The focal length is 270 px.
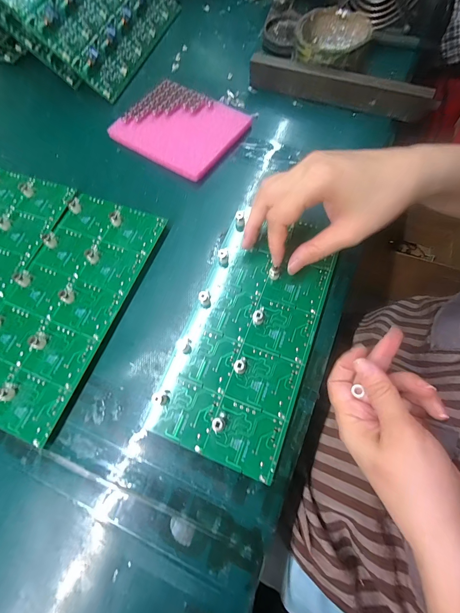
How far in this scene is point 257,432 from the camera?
0.684ft

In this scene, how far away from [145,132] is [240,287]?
9.01 inches

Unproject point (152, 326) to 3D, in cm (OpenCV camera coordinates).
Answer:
(-7.1, 1.8, 25.1)

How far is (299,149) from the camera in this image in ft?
1.06

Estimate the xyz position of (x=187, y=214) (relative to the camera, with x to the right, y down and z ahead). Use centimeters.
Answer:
(-4.6, -10.0, 29.9)

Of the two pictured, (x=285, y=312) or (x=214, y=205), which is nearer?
(x=285, y=312)

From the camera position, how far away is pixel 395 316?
357 mm

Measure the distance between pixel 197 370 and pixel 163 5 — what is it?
0.54 meters

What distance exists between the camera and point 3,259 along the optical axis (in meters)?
0.28

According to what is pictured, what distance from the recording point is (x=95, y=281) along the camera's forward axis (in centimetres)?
26.2

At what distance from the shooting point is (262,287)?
0.832ft

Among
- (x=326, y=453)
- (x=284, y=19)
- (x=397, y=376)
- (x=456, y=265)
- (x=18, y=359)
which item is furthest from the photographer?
(x=456, y=265)

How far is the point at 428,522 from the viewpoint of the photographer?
150 mm

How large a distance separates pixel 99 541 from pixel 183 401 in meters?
0.11

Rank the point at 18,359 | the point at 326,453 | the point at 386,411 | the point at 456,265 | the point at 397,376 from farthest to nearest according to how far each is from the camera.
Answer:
the point at 456,265
the point at 326,453
the point at 18,359
the point at 397,376
the point at 386,411

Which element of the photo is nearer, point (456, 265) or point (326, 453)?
point (326, 453)

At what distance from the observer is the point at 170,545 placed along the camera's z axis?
0.630 feet

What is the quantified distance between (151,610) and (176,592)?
19 millimetres

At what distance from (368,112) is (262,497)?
0.42m

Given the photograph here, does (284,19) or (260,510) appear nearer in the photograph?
(260,510)

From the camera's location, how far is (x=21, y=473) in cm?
21.4

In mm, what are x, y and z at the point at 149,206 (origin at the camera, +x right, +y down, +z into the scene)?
(-88, -110, 301)

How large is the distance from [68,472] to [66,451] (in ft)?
0.05
